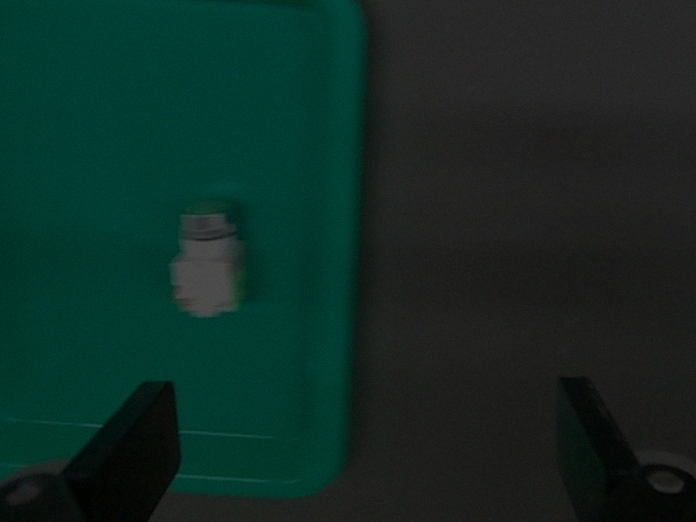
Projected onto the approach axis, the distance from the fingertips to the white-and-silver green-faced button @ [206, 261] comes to 20.2 cm.
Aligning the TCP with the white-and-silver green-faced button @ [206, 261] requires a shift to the left.
